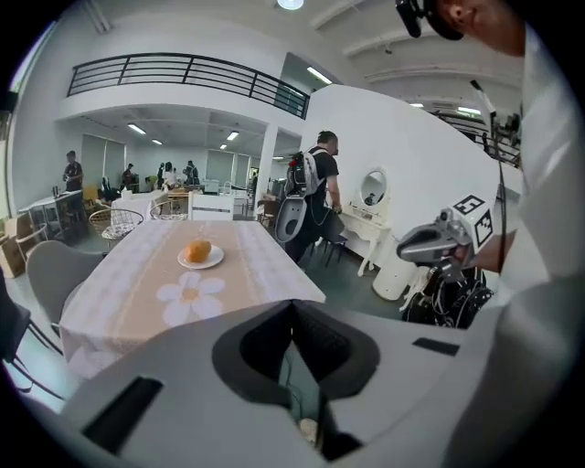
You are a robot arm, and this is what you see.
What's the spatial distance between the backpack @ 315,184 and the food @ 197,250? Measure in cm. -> Roughly 103 centimetres.
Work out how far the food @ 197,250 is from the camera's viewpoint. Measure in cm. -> Roughly 37 centimetres.
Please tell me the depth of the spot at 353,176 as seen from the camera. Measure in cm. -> Roughly 223 centimetres.
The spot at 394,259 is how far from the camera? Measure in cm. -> Roughly 135 centimetres.
